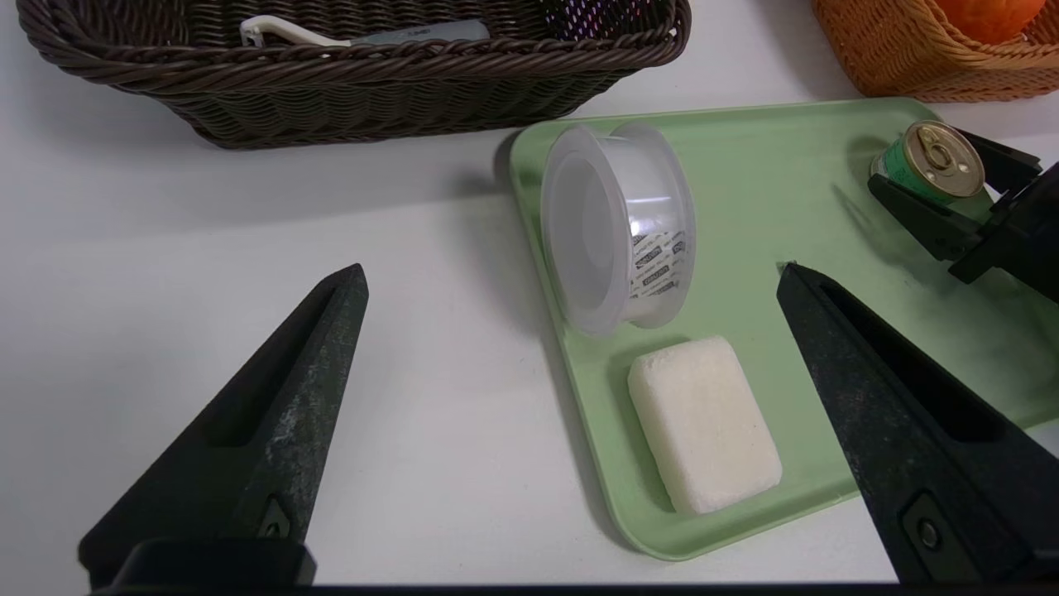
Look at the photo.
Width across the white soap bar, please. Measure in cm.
6.3 cm.
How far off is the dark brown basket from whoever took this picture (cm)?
23.0 cm.
